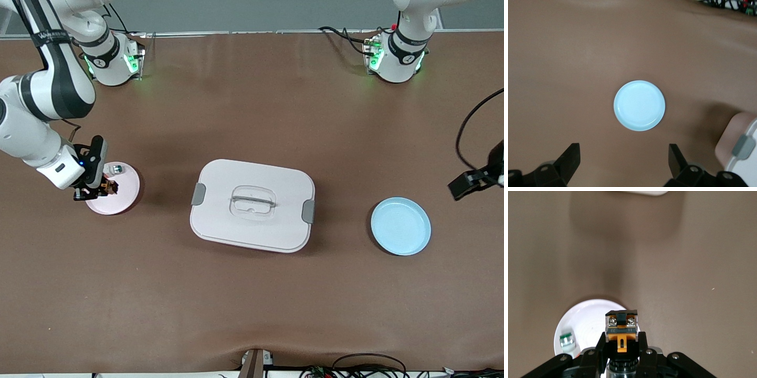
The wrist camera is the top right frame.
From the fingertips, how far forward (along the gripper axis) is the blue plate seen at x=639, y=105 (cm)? That'd be 40 cm.
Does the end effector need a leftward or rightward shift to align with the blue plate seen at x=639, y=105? I'm going with right.
